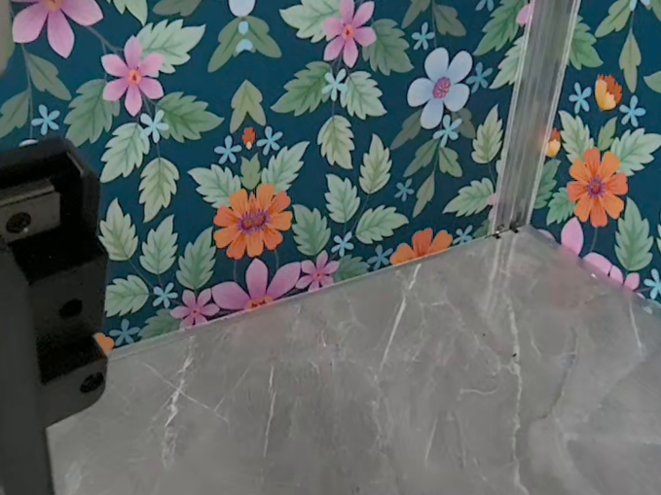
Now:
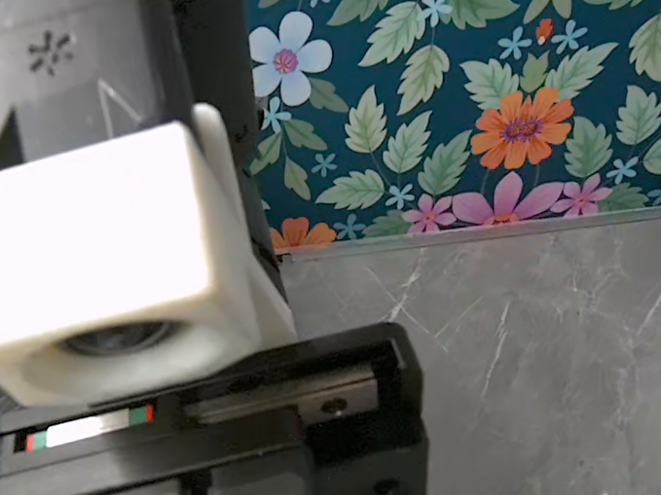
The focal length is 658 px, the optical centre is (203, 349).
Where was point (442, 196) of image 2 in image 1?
[202, 290]
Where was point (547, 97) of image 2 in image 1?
[266, 191]
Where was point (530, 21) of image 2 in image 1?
[235, 131]
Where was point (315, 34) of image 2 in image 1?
hidden
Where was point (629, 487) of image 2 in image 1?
out of view
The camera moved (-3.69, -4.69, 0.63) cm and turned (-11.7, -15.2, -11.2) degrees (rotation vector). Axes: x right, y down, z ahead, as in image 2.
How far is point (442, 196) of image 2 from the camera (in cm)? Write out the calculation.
Match in image 1: (202, 290)
Lens distortion: small, but non-square pixels can throw off triangulation
Depth by eye ≈ 77.1 cm
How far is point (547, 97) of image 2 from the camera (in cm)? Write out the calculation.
Match in image 1: (266, 191)
Lens distortion: small, but non-square pixels can throw off triangulation
Depth by eye ≈ 69.1 cm
